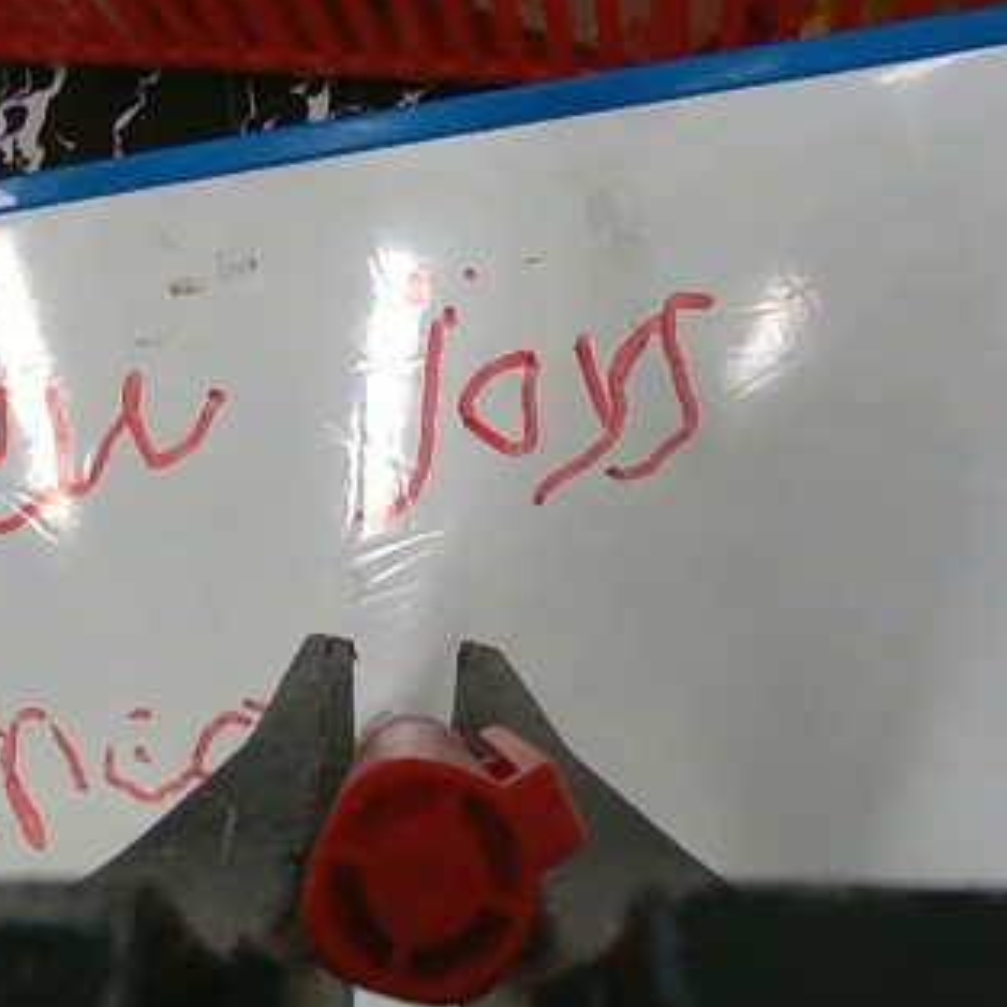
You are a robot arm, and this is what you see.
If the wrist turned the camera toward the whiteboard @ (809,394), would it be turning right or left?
right

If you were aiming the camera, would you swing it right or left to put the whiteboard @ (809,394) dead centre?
right

